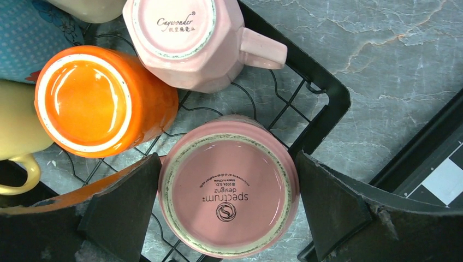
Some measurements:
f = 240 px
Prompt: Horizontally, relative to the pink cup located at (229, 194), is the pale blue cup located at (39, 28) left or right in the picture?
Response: Left

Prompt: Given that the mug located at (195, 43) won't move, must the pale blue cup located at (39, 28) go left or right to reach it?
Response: Right

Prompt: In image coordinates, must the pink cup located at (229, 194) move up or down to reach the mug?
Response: Up

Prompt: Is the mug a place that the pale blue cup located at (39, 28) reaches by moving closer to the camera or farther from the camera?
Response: Closer

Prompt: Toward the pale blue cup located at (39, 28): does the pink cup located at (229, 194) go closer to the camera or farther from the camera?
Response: Farther

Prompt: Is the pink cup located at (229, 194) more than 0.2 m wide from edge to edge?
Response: No

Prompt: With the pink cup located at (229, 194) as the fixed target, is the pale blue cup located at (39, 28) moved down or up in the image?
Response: Down

